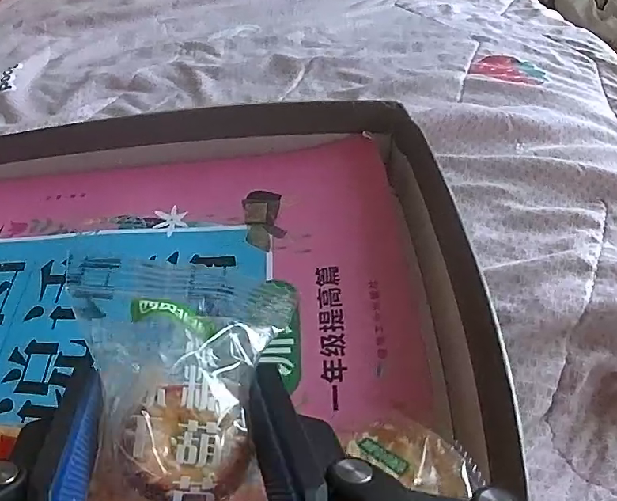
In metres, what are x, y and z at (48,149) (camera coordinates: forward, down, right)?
(0.235, -0.057, -0.140)

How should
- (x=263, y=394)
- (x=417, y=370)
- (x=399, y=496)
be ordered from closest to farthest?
(x=399, y=496), (x=263, y=394), (x=417, y=370)

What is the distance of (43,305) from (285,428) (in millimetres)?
141

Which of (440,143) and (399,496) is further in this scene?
(440,143)

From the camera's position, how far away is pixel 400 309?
0.598ft

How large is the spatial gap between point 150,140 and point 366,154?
111 millimetres

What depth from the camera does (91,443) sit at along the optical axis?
91 mm

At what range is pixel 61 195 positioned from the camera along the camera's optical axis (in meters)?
0.232

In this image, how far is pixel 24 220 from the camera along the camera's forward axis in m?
0.219

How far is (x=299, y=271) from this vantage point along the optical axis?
196 mm

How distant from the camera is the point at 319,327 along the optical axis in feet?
0.586

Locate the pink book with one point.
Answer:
[350,207]

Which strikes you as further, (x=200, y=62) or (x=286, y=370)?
(x=200, y=62)

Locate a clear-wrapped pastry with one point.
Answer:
[184,437]

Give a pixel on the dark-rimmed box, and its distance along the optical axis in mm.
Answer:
(445, 207), 187 mm

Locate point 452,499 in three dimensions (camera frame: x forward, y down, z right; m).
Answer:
(0.079, 0.045, 0.029)

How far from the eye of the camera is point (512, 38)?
0.417 metres

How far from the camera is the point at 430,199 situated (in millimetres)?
201

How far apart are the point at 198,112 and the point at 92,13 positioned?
361mm
